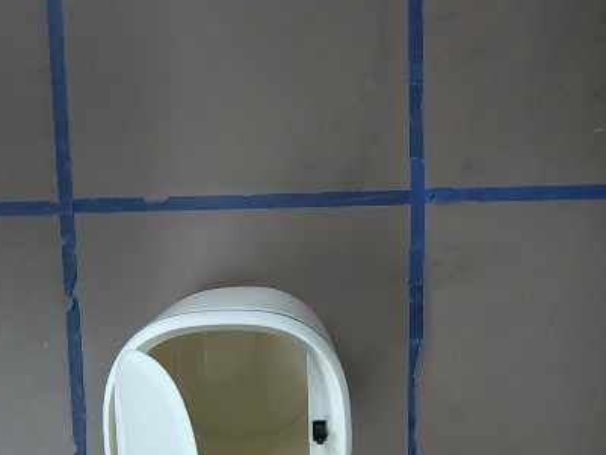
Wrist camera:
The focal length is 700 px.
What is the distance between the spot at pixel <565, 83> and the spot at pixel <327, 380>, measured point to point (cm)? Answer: About 27.3 cm.
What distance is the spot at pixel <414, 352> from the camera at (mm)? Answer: About 500 mm.
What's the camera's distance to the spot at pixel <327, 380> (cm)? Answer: About 36.4 cm.
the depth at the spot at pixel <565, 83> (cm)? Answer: About 48.6 cm.
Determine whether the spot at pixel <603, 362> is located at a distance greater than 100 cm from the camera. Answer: No.
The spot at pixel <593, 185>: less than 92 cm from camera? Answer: Yes.
